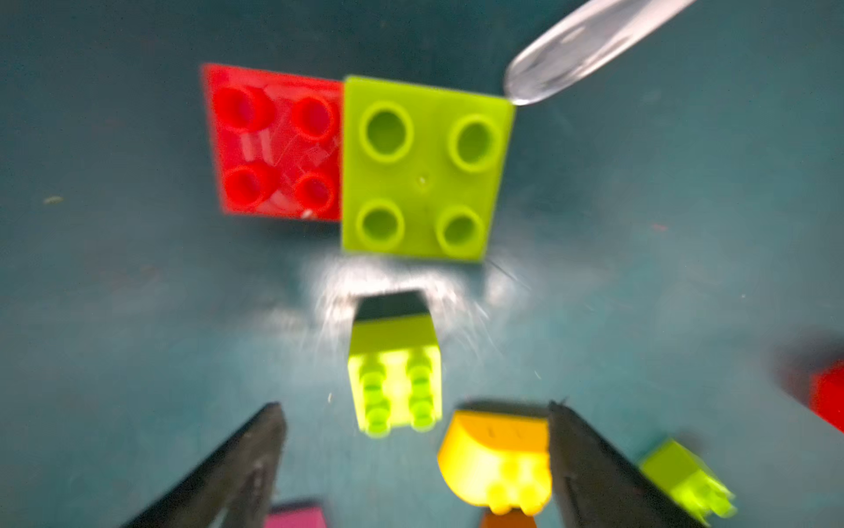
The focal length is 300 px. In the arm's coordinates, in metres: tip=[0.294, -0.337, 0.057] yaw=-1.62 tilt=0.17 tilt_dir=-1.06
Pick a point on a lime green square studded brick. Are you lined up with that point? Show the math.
Lime green square studded brick: pixel (426, 140)
Where the gripper would land: (413, 394)
Offset right in the image ≈ 0.001 m
Offset up in the image ≈ 0.080 m
Image right, in the arm's axes = (cos(yaw), sin(yaw)) = (cos(-1.62), sin(-1.62)) = (-0.049, -0.999)
Image up, in the arm's axes = (-sin(yaw), cos(yaw)) = (0.999, -0.049)
Move = offset right × image right + offset up × image up = 0.001 × (-0.049, -0.999) + 0.080 × (0.999, -0.049) = (0.080, -0.005) m
New position = tip + move = (0.294, -0.337) + (0.080, -0.005) = (0.374, -0.342) m
Length of the move = √(0.080² + (-0.005)²) = 0.080 m
Lined up (within 0.02 m)? 0.080 ≥ 0.02, so no
